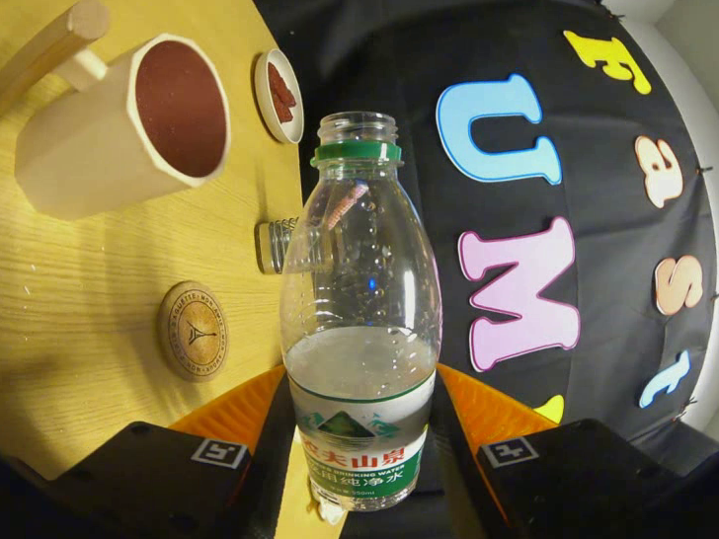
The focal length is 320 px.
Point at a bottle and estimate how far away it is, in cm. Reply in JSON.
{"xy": [359, 308], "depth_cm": 9.9}
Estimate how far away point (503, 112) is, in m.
0.679
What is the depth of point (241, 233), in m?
0.384
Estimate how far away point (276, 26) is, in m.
0.752
